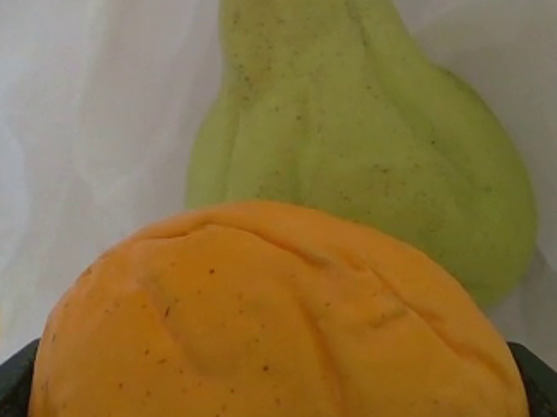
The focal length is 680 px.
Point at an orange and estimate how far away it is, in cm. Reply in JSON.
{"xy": [273, 369], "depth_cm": 7.3}
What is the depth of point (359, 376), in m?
0.07
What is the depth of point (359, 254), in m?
0.08
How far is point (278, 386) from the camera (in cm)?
7.2
